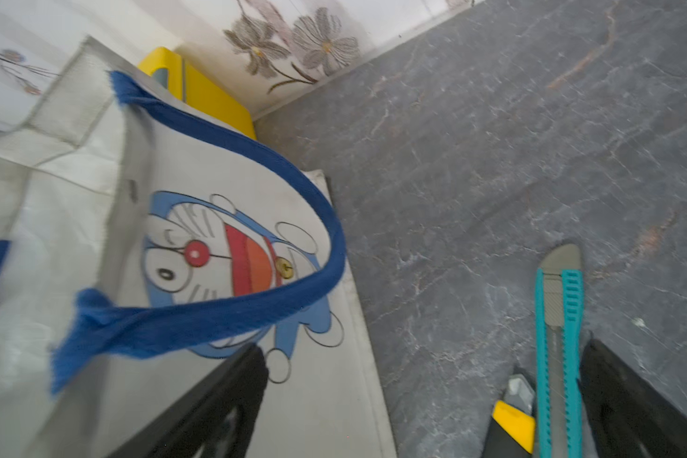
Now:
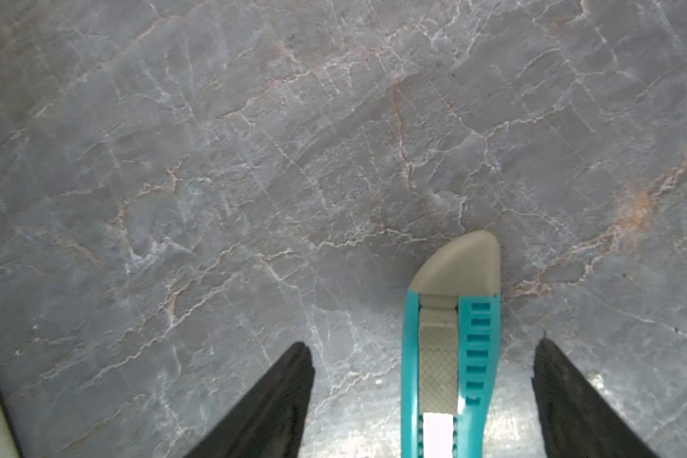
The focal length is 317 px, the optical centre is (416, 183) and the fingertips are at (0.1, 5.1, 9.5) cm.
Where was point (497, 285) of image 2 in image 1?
[580, 267]
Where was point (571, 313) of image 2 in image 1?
[622, 287]
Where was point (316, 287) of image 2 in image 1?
[489, 275]
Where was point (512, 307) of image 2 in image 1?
[590, 284]
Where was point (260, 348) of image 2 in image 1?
[461, 305]
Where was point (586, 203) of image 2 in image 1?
[623, 235]
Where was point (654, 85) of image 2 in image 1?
[651, 183]
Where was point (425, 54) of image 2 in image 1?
[540, 174]
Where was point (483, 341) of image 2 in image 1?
[574, 291]
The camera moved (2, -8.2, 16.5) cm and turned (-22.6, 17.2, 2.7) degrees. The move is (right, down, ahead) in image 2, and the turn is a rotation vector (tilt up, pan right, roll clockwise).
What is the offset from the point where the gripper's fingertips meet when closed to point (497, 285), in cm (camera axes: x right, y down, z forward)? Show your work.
In image 1: (580, 267)
Lens distortion: small
With the camera's turn undone = (580, 267) rotated by (22.6, -17.2, -2.7) degrees = (470, 132)
Shift in y = 132 - 285 = -153 px
Pixels from centre = 132 - 183 = -51 px
Depth = (focal length × move down - pixels from centre × move ahead) / shift = (317 × (-8.2) - (-51) × 16.5) / (-153) = (-2599.4 - (-841.5)) / (-153) = -1757.9 / (-153) = 11.5 cm
Right of the camera ≈ 3.0 cm
Down from the camera ≈ 3.5 cm
Offset = (right, down, depth) - fingertips = (3.0, 3.5, 11.5) - (0.1, 5.1, 9.5) = (2.9, -1.6, 2.0) cm
Between the fingers? no
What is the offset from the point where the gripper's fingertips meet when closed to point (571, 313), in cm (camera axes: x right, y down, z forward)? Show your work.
In image 1: (622, 287)
Lens distortion: small
With the camera's turn undone = (622, 287) rotated by (22.6, -17.2, -2.7) degrees = (501, 147)
Shift in y = 147 - 313 = -166 px
Pixels from centre = 147 - 183 = -36 px
Depth = (focal length × move down - pixels from centre × move ahead) / shift = (317 × (-8.2) - (-36) × 16.5) / (-166) = (-2599.4 - (-594)) / (-166) = -2005.4 / (-166) = 12.1 cm
Right of the camera ≈ 5.9 cm
Down from the camera ≈ 4.6 cm
Offset = (right, down, depth) - fingertips = (5.9, 4.6, 12.1) - (0.1, 5.1, 9.5) = (5.8, -0.5, 2.6) cm
Between the fingers? no
